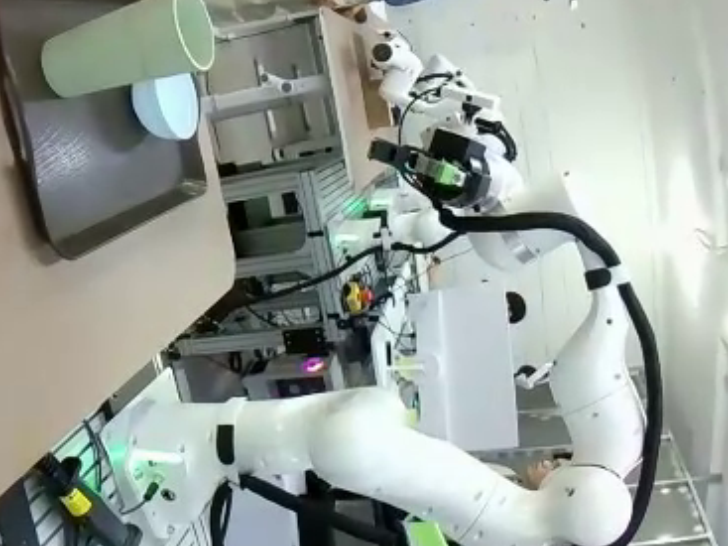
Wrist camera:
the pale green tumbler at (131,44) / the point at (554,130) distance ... 444.5 cm.
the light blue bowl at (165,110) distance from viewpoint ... 80.9 cm.
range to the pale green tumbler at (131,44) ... 62.2 cm.
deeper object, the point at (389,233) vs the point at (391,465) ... The point at (389,233).
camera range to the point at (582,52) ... 450.1 cm.
